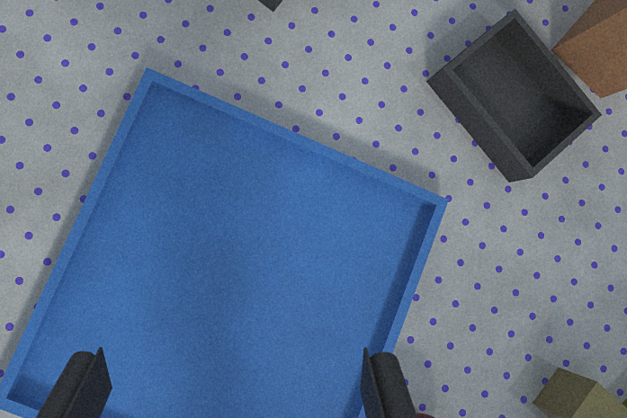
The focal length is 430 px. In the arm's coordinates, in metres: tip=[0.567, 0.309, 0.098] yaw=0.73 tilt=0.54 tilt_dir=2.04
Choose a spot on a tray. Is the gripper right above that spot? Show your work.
Tray: at (226, 271)
Where the gripper would land: (221, 291)
Error right in the picture ~ 0.004 m
Error up in the picture ~ 0.013 m
Picture right, in the arm's axes = (cos(yaw), sin(yaw)) = (cos(0.73), sin(0.73)) = (0.745, 0.667)
Picture up, in the arm's axes = (-sin(yaw), cos(yaw)) = (-0.667, 0.745)
Move = error right * picture right + error up * picture up = 0.004 * (0.745, 0.667) + 0.013 * (-0.667, 0.745) = (-0.006, 0.012) m
New position = tip + move = (0.567, 0.309) + (-0.006, 0.012) = (0.561, 0.321) m
Length of the move = sqrt((-0.006)**2 + 0.012**2) = 0.013 m
Lined up (within 0.02 m)? 0.013 < 0.02, so yes
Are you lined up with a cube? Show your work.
Cube: at (579, 402)
Where the gripper would land: (221, 291)
Error right in the picture ~ 0.242 m
Error up in the picture ~ -0.077 m
Picture right, in the arm's axes = (cos(yaw), sin(yaw)) = (cos(0.73), sin(0.73)) = (0.745, 0.667)
Picture up, in the arm's axes = (-sin(yaw), cos(yaw)) = (-0.667, 0.745)
Move = error right * picture right + error up * picture up = 0.242 * (0.745, 0.667) + (-0.077) * (-0.667, 0.745) = (0.232, 0.104) m
New position = tip + move = (0.567, 0.309) + (0.232, 0.104) = (0.799, 0.413) m
Length of the move = sqrt(0.232**2 + 0.104**2) = 0.254 m
Lined up (within 0.02 m)? 0.254 >= 0.02, so no
